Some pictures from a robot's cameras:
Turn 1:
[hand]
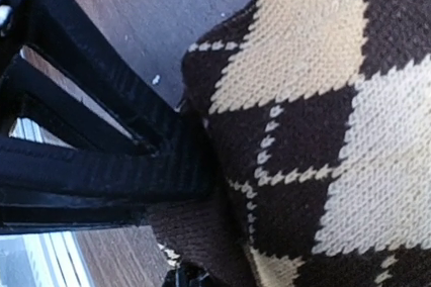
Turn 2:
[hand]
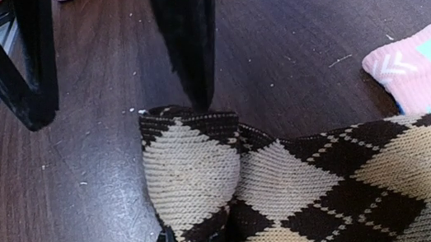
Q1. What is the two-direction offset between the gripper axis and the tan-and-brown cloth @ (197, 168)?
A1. 0.2 centimetres right / 3.0 centimetres up

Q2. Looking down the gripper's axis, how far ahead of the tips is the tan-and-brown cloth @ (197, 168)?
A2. 0.7 centimetres

